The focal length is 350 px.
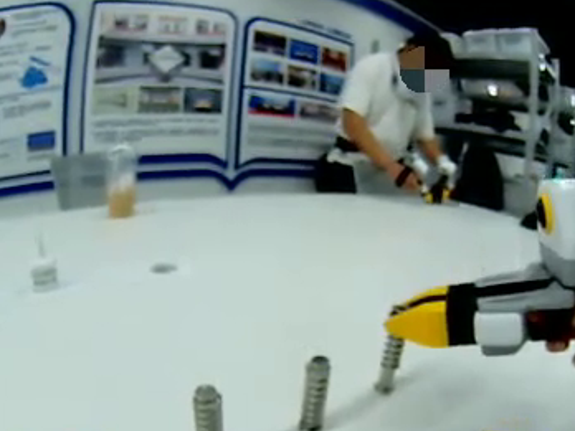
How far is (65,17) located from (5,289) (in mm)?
1999

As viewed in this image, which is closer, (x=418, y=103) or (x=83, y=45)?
(x=418, y=103)

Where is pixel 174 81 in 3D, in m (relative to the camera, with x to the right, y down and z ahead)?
(-0.698, -0.870, 2.033)

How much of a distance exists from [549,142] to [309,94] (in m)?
2.165

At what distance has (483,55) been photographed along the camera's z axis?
2005 mm

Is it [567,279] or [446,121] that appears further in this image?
[446,121]

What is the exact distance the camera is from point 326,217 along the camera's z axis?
0.928 meters

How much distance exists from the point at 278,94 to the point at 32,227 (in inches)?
80.88

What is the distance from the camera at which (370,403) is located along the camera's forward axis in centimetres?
23.1

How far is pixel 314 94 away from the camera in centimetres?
261.8

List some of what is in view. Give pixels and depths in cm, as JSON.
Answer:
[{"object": "cup", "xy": [123, 182], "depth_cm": 77.3}]

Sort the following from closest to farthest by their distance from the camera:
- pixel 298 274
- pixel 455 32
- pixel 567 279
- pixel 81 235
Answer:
1. pixel 567 279
2. pixel 298 274
3. pixel 81 235
4. pixel 455 32

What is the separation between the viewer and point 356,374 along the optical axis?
0.269 metres

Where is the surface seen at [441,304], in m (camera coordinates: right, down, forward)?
(0.102, 0.056, 0.210)

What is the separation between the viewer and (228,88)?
2246 millimetres

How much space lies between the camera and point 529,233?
3.601ft

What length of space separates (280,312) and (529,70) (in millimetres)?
2581

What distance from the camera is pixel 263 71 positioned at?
2.349m
